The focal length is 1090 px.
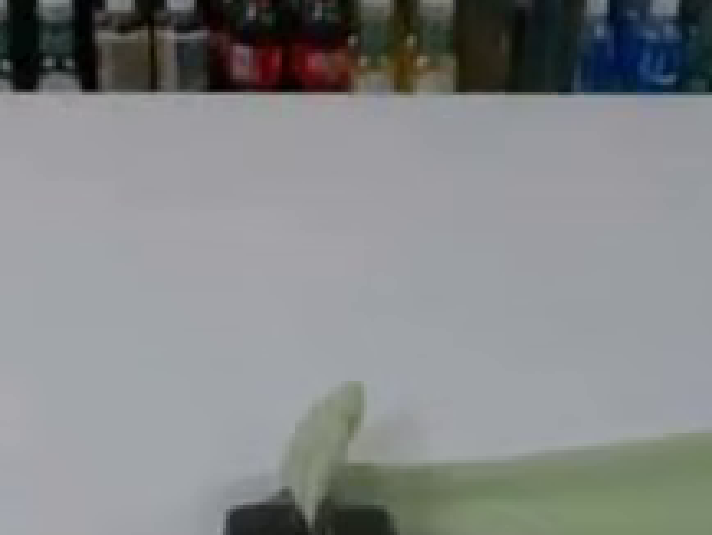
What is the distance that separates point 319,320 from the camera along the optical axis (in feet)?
0.961

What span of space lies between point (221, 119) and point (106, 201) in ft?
0.226

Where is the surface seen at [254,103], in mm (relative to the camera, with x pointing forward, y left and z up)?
(403, 39, 61)

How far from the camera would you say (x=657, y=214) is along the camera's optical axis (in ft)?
1.173

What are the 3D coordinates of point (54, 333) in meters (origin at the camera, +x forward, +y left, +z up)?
(0.277, 0.079, -0.017)

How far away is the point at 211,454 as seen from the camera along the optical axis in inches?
9.62

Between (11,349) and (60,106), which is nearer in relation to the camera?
(11,349)

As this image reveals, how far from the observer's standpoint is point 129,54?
1.210m

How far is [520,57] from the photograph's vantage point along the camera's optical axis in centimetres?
119.0

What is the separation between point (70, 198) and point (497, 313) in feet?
0.452

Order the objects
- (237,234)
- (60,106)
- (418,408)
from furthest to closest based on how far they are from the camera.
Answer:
(60,106) → (237,234) → (418,408)

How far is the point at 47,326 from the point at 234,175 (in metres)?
0.099

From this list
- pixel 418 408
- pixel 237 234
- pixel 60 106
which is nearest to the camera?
pixel 418 408

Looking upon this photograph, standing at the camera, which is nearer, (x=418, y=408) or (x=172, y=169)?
(x=418, y=408)

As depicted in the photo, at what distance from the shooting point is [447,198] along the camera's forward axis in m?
0.357

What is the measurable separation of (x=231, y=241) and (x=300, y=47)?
3.141 feet

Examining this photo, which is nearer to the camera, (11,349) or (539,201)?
(11,349)

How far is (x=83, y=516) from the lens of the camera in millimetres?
225

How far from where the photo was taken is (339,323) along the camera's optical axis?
0.292 metres

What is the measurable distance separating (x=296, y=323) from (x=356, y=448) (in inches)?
1.97

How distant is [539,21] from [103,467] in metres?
1.001

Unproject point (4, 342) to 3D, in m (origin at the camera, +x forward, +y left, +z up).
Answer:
(0.271, 0.091, -0.019)

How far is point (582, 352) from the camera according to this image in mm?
291
